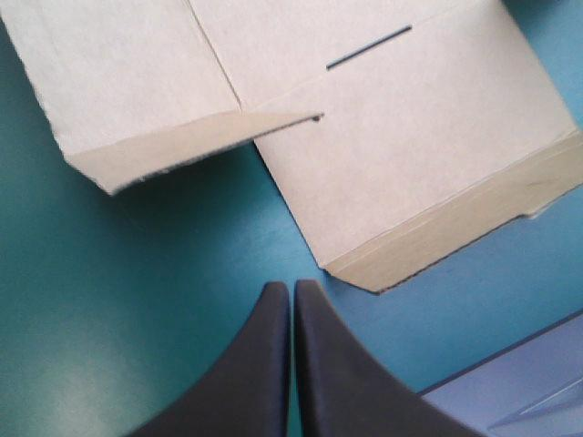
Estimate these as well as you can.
pixel column 454, row 137 camera distance (m)	0.268
pixel column 230, row 355 camera distance (m)	0.082
pixel column 16, row 297 camera distance (m)	0.244
